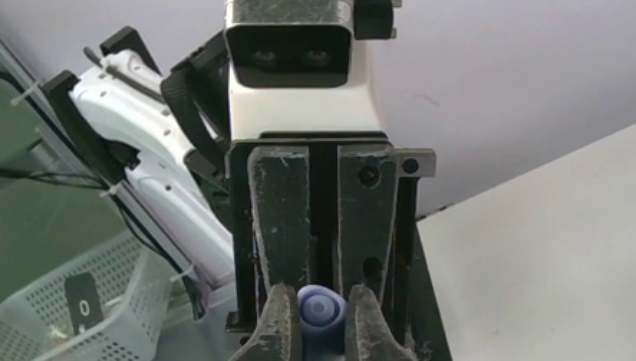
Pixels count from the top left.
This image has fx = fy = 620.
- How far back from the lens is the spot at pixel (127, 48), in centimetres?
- 53.7 cm.
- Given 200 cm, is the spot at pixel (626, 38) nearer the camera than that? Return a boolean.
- true
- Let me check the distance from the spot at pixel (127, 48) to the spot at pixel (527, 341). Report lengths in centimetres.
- About 44.1 cm apart.
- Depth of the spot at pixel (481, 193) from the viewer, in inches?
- 33.3 in from the camera.
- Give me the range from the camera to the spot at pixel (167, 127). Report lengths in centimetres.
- The depth is 43.7 cm.
